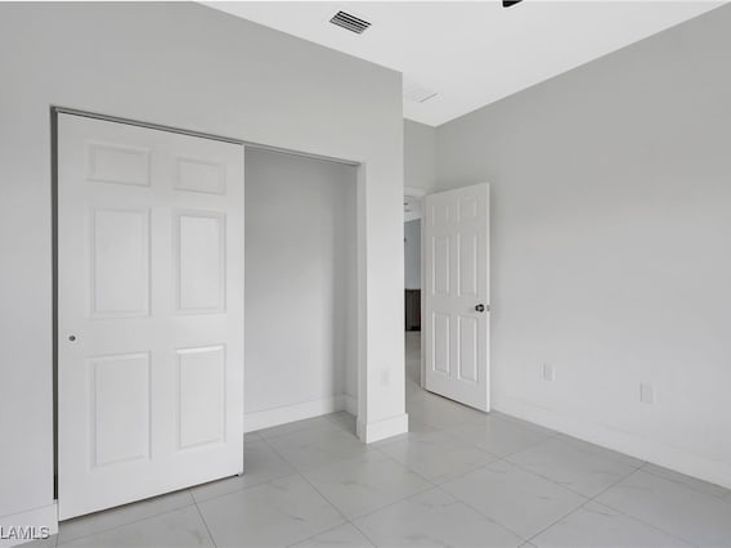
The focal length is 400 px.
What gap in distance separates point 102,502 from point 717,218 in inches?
150

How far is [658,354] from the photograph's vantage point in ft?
8.59

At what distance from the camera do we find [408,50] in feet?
9.39

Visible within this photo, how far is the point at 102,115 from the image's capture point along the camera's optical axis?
208 cm

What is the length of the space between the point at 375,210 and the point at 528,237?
4.66 feet

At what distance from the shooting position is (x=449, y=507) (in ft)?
6.98

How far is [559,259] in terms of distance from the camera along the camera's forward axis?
3.20 meters

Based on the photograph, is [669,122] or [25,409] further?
[669,122]

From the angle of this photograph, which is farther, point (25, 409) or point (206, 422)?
point (206, 422)

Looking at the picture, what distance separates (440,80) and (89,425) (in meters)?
3.37

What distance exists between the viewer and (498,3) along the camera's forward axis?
2302 millimetres

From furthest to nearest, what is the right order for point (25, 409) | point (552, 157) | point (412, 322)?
point (412, 322), point (552, 157), point (25, 409)

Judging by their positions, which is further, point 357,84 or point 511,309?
point 511,309

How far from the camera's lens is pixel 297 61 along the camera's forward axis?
270 cm

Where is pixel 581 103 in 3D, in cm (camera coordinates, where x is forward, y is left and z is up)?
(304, -167, 132)

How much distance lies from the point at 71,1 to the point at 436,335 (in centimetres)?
363

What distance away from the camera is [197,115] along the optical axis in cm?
232

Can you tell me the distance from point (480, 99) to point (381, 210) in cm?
157

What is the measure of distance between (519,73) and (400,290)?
78.1 inches

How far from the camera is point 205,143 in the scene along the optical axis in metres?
2.38

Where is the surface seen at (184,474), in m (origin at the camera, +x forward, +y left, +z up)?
(2.30, 1.04, -1.15)

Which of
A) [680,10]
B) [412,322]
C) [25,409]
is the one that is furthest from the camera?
[412,322]

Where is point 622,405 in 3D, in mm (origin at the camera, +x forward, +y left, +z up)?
(2802, -1836, -943)
